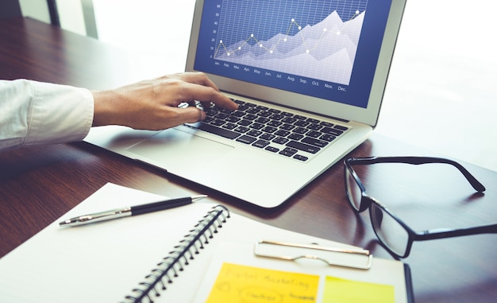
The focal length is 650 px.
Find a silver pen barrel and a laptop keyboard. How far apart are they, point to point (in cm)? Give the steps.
Silver pen barrel: at (97, 217), depth ≈ 67.3 cm
Laptop keyboard: at (270, 129), depth ≈ 88.2 cm
Gap in the image plane ≈ 21.2 cm
Depth gap = 88.2 − 67.3 = 20.9 cm
Straight-line distance = √(gap in the image plane² + depth gap²) = √(21.2² + 20.9²) = 29.8 cm
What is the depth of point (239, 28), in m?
0.993
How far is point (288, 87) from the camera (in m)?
0.951
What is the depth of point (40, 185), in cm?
75.3
